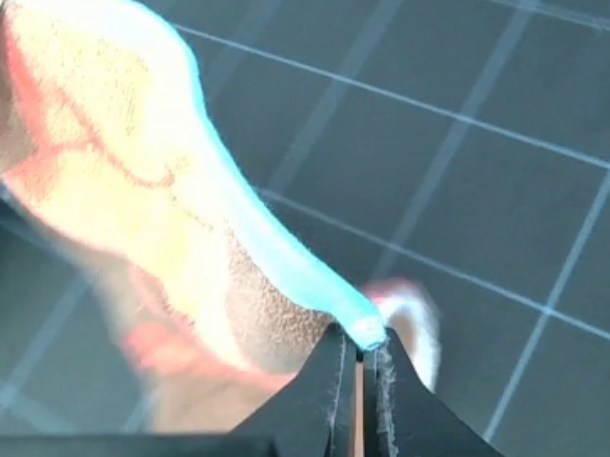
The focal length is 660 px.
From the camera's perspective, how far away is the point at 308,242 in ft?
1.538

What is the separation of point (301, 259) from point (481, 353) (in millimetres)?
287

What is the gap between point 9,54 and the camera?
21.7cm

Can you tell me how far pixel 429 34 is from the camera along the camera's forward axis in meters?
0.512

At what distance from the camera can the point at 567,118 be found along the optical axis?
44.4 centimetres

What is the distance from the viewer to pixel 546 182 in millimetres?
429

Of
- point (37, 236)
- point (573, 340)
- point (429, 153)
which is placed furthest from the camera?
point (37, 236)

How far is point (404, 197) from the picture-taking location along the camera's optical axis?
459mm

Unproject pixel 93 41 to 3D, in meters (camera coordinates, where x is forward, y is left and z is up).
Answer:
(0.206, 0.063, 0.056)

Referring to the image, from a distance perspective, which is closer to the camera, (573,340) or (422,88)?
(573,340)

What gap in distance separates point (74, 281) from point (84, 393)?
0.090m

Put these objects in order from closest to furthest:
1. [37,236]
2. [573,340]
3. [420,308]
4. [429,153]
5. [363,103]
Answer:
[573,340] → [420,308] → [429,153] → [363,103] → [37,236]

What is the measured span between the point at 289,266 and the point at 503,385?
28.5cm

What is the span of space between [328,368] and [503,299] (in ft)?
1.043

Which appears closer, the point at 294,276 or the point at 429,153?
the point at 294,276

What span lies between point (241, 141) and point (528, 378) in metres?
0.282

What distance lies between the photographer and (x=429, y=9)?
1.713ft

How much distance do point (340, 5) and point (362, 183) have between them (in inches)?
6.75

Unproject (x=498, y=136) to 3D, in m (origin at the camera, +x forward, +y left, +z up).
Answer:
(0.455, -0.136, 0.064)

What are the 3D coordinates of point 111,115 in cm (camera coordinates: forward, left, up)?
(20.6, 5.7, 3.4)

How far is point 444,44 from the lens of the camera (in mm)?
503

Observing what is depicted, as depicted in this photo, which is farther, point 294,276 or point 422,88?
point 422,88

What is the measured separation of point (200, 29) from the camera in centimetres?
59.3
